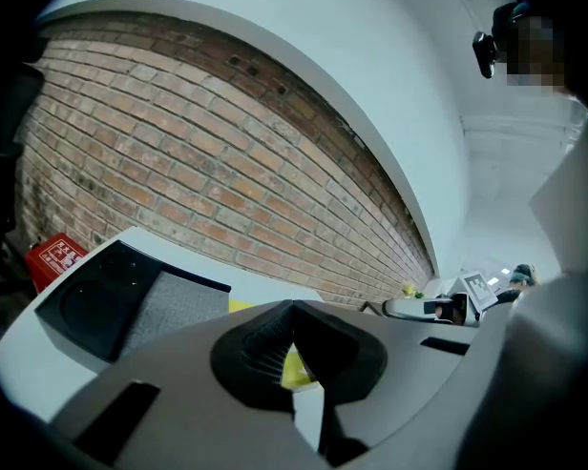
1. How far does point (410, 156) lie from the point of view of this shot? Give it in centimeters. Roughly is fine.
49 centimeters.
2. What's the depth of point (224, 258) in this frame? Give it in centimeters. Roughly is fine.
48 centimeters.
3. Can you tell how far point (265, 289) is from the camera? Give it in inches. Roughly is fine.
20 inches.
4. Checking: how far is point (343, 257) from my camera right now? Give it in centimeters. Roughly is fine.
72 centimeters.
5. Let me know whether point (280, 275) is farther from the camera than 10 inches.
Yes.
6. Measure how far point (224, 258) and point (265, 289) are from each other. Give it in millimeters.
184 millimeters.
